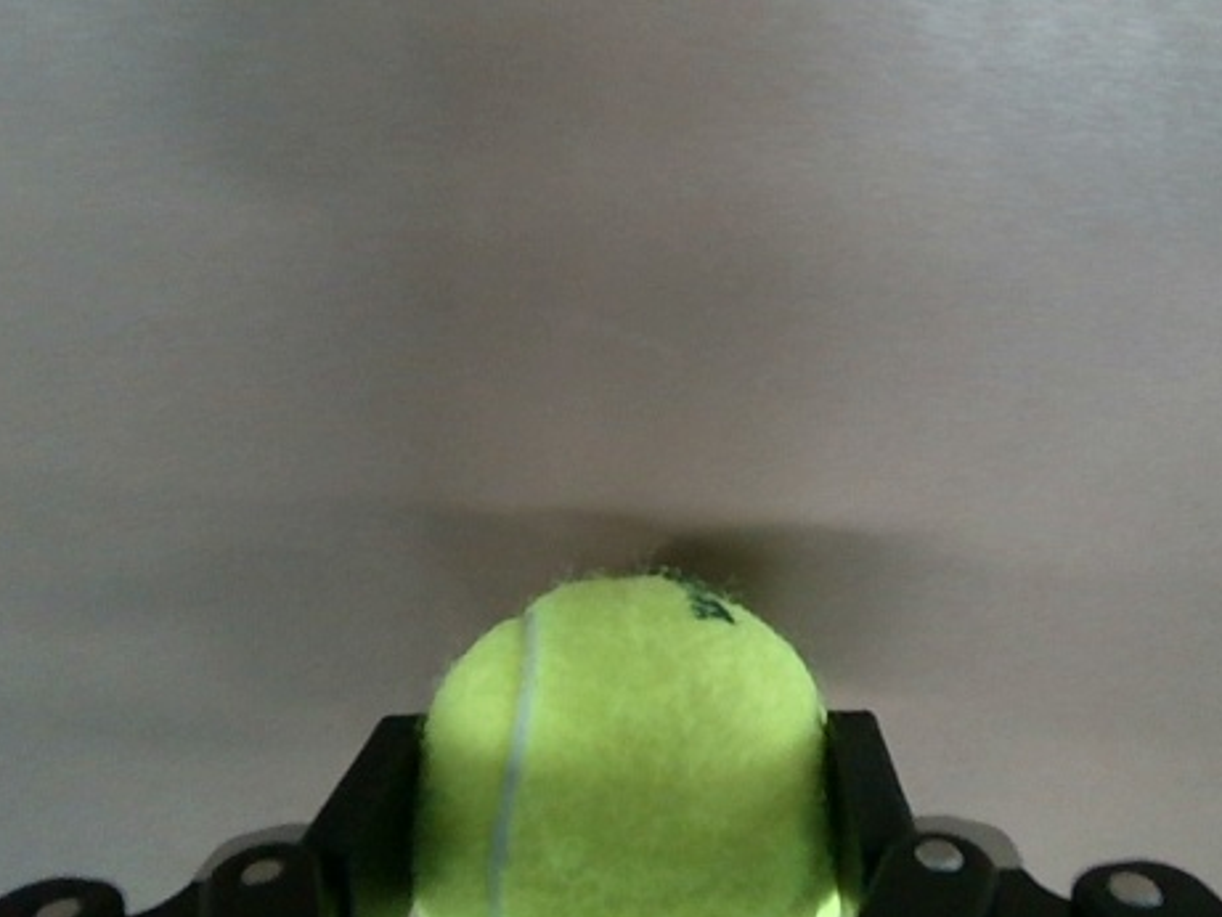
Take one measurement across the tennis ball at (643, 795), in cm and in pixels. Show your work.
Actual span ≈ 5.3 cm
Edge pixels: (420, 795), (825, 795)
Apparent span = 825 − 420 = 405 px
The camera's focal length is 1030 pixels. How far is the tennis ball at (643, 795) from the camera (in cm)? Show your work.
Distance from the camera = focal length × actual span ÷ apparent span = 1030 × 5.3 ÷ 405 = 13.5 cm
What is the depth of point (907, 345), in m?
0.167
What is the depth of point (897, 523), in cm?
17.7
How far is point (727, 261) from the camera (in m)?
0.163
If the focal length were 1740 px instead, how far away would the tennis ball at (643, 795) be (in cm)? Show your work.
Distance from the camera = focal length × actual span ÷ apparent span = 1740 × 5.3 ÷ 405 = 22.8 cm
